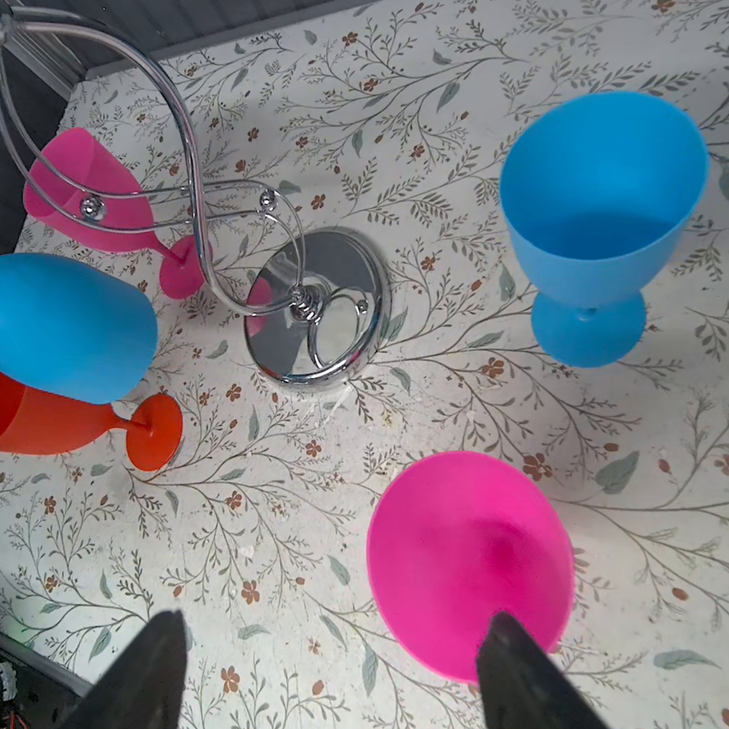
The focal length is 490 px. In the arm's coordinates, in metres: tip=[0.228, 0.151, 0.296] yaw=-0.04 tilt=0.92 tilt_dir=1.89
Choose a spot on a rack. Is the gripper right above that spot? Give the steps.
Rack: at (331, 274)
Spot straight below the gripper: (511, 594)
Error right in the picture ≈ -0.127 m
Error up in the picture ≈ 0.249 m
Picture right, in the arm's axes = (cos(yaw), sin(yaw)) = (cos(-0.04), sin(-0.04)) = (0.999, -0.040)
Picture up, in the arm's axes = (-sin(yaw), cos(yaw)) = (0.040, 0.999)
Move = error right × picture right + error up × picture up = -0.127 × (0.999, -0.040) + 0.249 × (0.040, 0.999) = (-0.117, 0.254) m
New position = tip + move = (0.228, 0.151) + (-0.117, 0.254) = (0.111, 0.405) m
Distance to move = √((-0.117)² + 0.254²) = 0.280 m
Lined up (within 0.02 m)? 0.280 ≥ 0.02, so no
